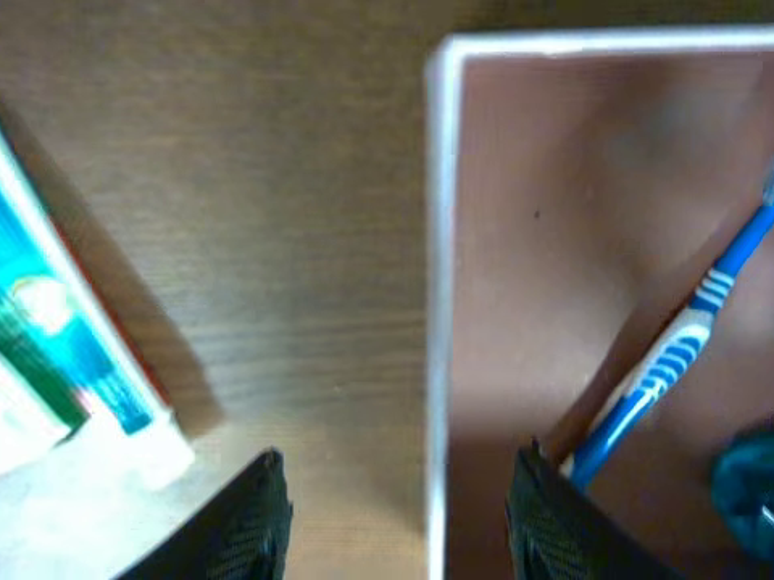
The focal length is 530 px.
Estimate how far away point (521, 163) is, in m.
0.165
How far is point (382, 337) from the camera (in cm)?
19.0
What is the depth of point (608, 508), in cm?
21.4
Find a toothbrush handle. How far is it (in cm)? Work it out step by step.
Position in the image: (671, 355)
Edges: (660, 335), (694, 360)
Apparent size = √((694 − 660)² + (360 − 335)²) = 42 px
Actual size ≈ 1.5 cm
Distance = focal length × actual size / apparent size = 530 × 1.5 / 42 = 18.9 cm
